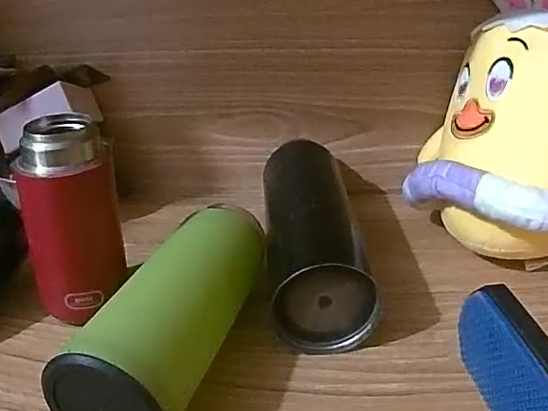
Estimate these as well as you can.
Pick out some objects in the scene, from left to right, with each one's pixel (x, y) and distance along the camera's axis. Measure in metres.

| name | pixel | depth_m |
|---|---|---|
| red thermos bottle | [62, 170] | 0.334 |
| black tumbler | [325, 298] | 0.325 |

